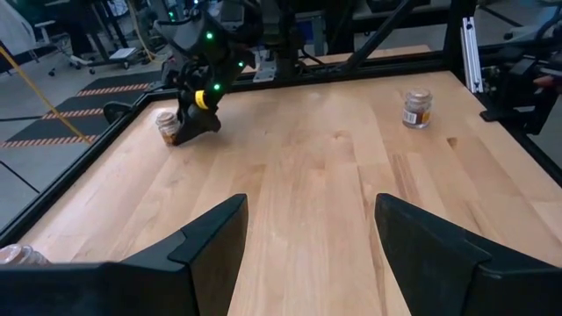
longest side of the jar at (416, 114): 6.3 cm
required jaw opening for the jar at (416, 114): 4.1 cm
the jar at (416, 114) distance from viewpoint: 46.2 cm
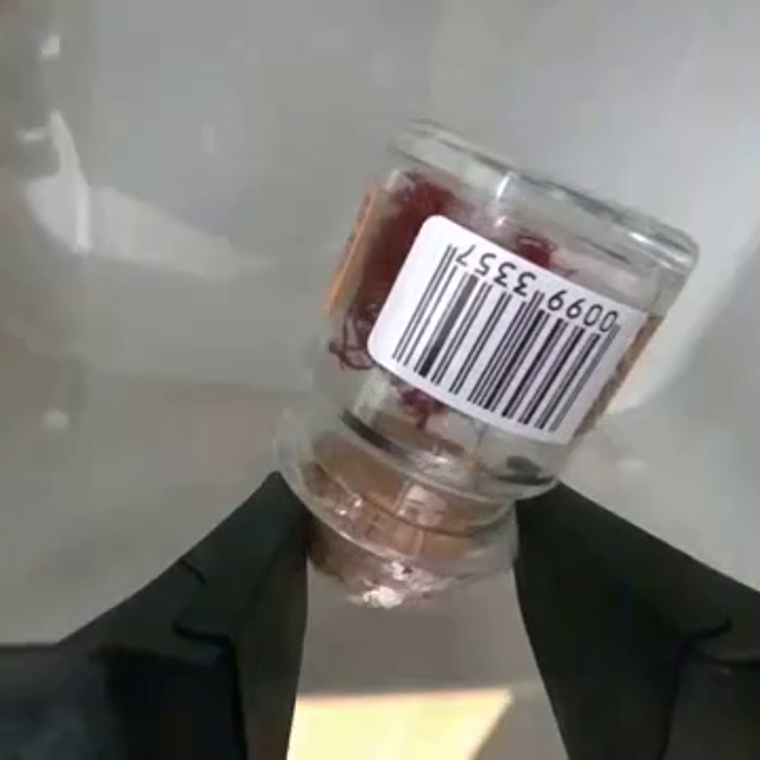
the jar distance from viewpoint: 7.2 cm
